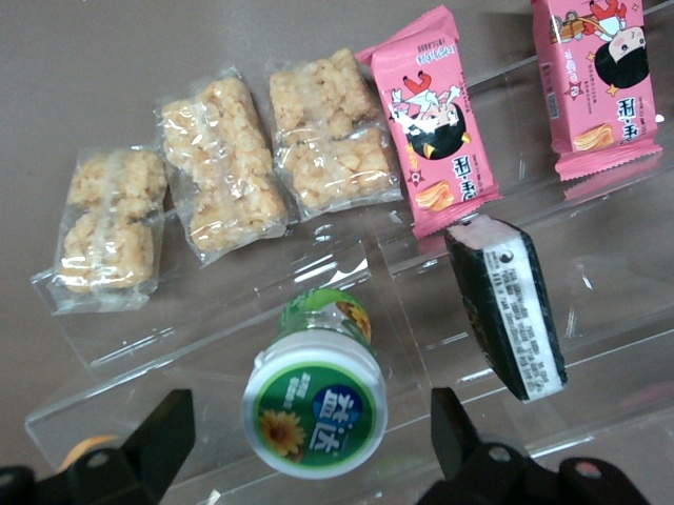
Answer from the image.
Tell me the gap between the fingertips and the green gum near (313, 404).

My estimate: 0.7 cm.

